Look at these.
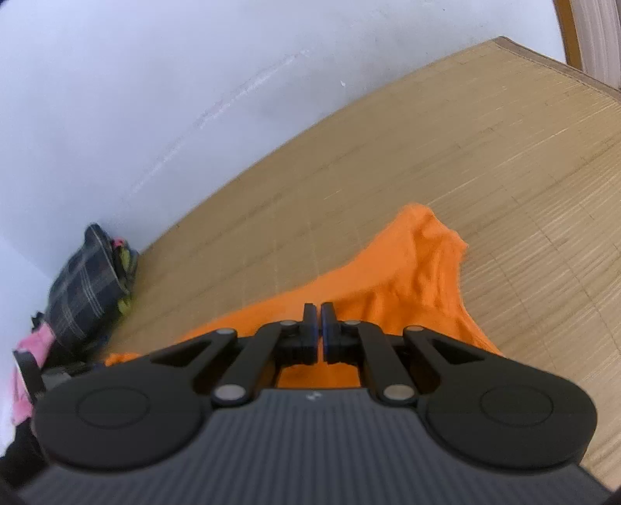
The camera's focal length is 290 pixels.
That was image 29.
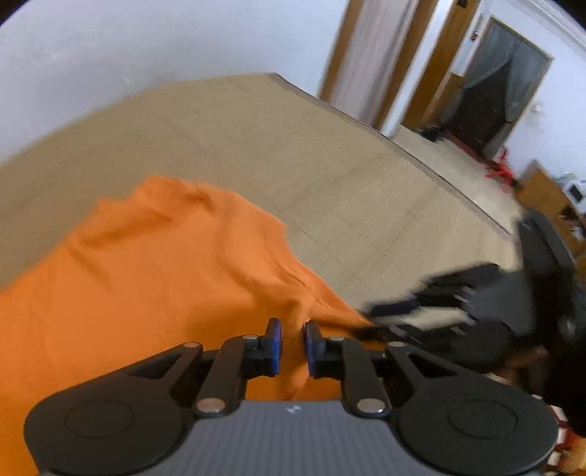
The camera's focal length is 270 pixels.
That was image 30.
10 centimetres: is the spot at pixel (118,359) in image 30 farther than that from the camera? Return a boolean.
True

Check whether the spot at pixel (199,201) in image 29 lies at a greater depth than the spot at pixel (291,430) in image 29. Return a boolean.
True

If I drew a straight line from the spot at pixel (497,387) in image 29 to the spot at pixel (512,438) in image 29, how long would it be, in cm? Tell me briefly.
Estimated: 1.7 centimetres.

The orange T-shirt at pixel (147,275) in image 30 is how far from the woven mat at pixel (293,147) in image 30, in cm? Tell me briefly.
roughly 29.2 centimetres

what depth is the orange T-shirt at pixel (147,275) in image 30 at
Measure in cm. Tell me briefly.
Around 23.5 centimetres.

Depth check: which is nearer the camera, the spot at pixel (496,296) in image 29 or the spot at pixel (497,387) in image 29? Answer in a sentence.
That's the spot at pixel (497,387) in image 29.

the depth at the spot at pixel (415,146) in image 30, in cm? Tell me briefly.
210.4 centimetres or so.

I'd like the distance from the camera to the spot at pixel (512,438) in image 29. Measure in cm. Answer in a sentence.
The camera is 3.9 centimetres from the spot at pixel (512,438) in image 29.

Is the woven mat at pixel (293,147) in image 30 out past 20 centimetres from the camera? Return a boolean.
True

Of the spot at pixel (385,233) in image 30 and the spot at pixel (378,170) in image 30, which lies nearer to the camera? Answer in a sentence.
Pretty sure it's the spot at pixel (385,233) in image 30.

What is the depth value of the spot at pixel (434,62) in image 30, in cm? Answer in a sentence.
I'd say 159.0 centimetres.

